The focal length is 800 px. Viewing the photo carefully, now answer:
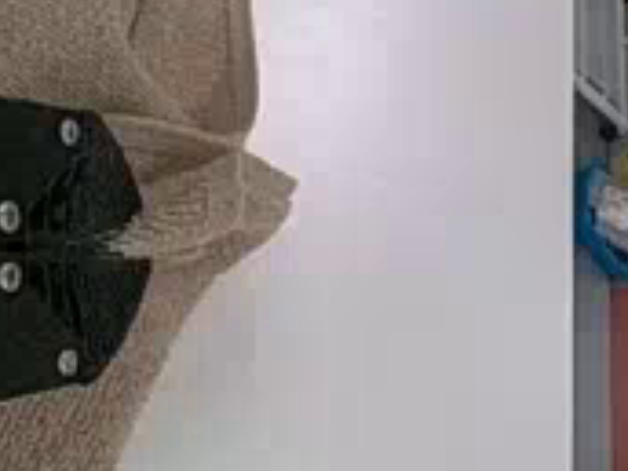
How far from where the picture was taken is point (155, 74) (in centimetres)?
27.1

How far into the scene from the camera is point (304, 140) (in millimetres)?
329

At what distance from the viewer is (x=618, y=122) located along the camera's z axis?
2.216m

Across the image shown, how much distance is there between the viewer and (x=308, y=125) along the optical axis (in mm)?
332

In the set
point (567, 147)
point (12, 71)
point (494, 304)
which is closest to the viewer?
point (12, 71)

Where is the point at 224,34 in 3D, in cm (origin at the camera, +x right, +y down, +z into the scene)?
(-3.1, -7.2, 28.9)

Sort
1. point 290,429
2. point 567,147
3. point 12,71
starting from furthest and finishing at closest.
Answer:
1. point 567,147
2. point 290,429
3. point 12,71

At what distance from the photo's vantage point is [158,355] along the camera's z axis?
24.6 centimetres

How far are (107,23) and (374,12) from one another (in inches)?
6.31

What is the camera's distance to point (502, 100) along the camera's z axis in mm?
435

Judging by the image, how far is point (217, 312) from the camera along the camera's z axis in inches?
11.10

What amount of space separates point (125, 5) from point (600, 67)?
2171 millimetres

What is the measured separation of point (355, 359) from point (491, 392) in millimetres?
89

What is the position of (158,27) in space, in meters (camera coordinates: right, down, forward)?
(-0.051, -0.070, 0.274)

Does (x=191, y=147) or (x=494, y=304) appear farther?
(x=494, y=304)

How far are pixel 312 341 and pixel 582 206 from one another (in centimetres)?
187.0

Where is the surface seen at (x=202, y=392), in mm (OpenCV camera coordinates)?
(-36, 52, 270)

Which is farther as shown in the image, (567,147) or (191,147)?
(567,147)

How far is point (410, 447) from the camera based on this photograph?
327 mm

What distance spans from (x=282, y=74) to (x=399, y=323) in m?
0.116

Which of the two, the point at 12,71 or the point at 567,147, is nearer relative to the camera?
the point at 12,71

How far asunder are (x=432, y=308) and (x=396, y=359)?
0.116 ft

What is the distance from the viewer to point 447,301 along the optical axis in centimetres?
36.4
